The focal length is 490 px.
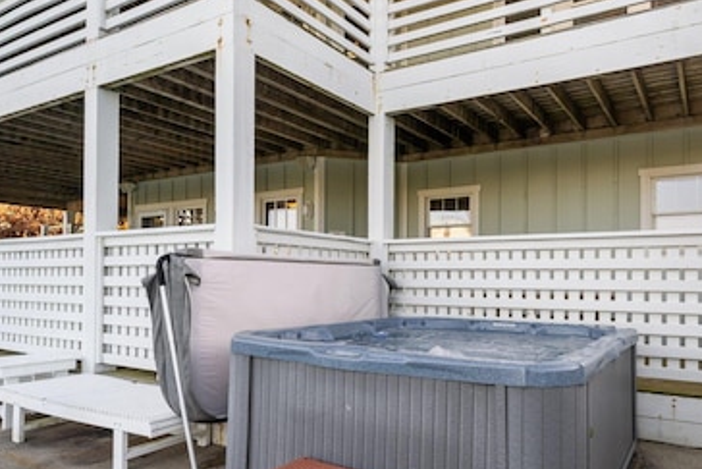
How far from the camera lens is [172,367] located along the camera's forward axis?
10.6 ft

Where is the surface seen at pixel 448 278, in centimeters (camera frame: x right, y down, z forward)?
(103, 46, 493)

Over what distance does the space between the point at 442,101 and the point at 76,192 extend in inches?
399

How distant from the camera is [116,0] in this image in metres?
5.21

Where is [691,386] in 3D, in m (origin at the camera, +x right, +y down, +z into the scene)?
(2.68, 1.19, 3.33)

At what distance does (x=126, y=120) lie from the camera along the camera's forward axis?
7543 millimetres

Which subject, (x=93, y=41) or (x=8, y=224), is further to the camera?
(x=8, y=224)

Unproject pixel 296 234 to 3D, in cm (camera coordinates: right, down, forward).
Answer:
(-43, 2, 454)

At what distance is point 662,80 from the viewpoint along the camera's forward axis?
471cm

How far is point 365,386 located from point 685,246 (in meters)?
2.98

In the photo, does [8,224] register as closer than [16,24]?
No

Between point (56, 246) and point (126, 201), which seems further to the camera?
point (126, 201)

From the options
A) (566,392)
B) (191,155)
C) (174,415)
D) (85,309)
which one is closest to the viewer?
(566,392)

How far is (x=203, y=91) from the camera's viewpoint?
6.15 metres

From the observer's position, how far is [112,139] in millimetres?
5225

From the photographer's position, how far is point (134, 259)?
4.79 meters

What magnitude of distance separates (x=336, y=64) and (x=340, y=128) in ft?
6.94

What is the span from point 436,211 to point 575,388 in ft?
19.6

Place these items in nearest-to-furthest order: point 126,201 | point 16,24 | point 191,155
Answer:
point 16,24
point 191,155
point 126,201

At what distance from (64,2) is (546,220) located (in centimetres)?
592

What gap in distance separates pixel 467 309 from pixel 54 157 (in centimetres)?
787

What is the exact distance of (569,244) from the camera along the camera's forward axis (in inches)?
164

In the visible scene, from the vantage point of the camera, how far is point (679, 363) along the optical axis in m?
3.49
